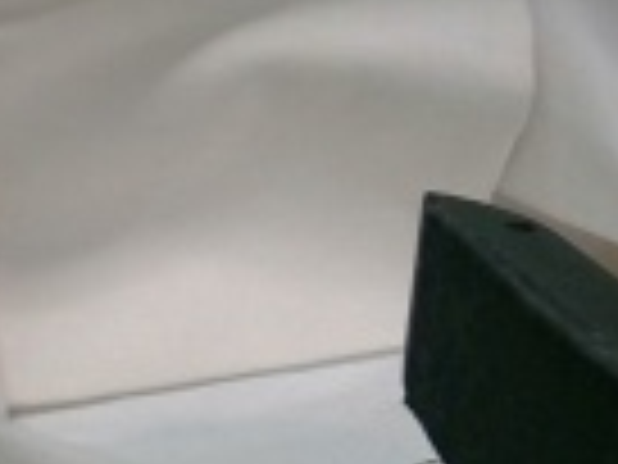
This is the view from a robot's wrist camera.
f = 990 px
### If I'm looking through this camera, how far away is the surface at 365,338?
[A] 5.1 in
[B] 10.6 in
B

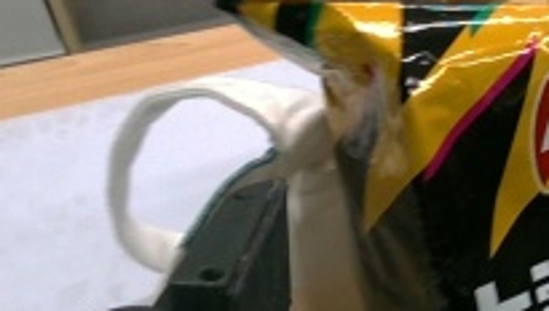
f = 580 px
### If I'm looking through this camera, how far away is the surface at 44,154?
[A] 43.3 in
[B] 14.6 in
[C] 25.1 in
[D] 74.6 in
B

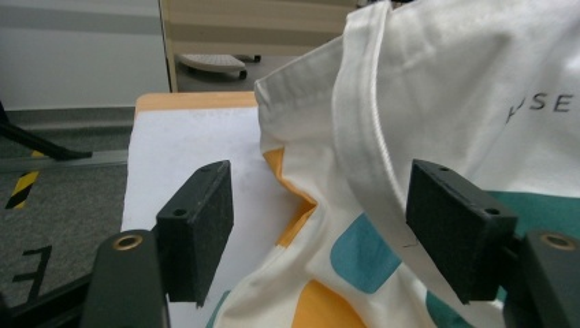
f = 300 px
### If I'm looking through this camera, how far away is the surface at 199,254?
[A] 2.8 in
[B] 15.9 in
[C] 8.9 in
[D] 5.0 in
A

